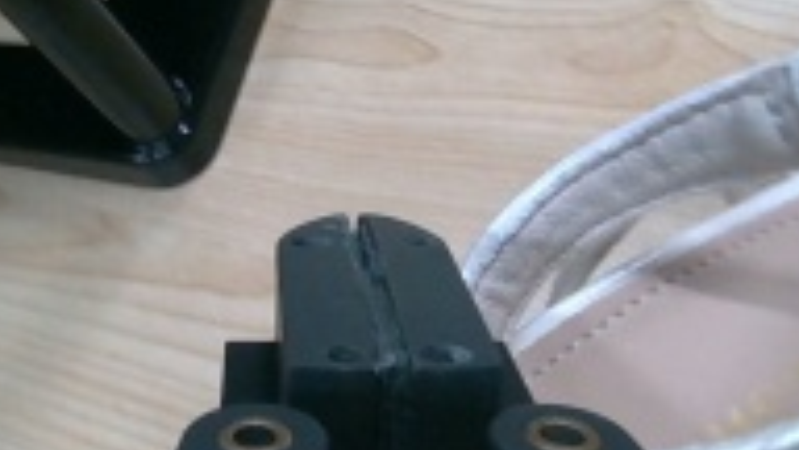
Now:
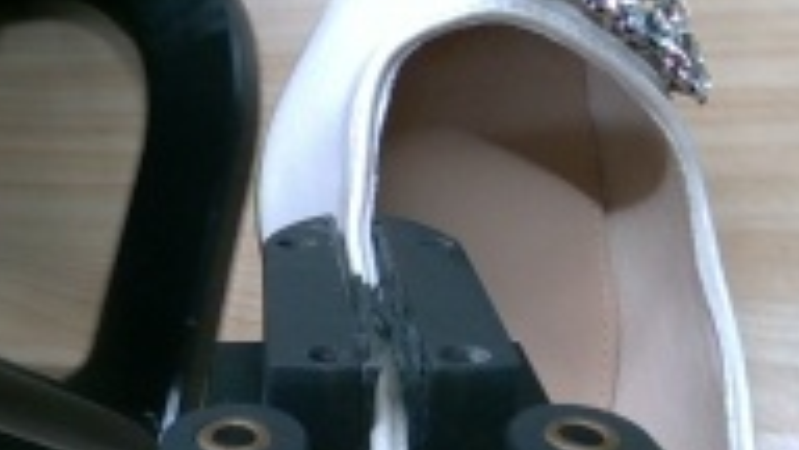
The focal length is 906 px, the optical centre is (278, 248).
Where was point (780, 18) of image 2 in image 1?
out of view
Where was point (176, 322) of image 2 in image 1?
out of view
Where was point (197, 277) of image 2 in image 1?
out of view
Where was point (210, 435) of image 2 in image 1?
on the gripper
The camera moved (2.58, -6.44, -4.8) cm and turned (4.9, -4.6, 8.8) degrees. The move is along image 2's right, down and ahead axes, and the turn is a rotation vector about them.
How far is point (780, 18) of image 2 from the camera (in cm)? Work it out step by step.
Same point in image 1: out of view, so can't triangulate
Depth: about 23.1 cm
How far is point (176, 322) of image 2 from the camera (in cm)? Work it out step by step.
Same point in image 1: out of view, so can't triangulate
Depth: about 26.8 cm
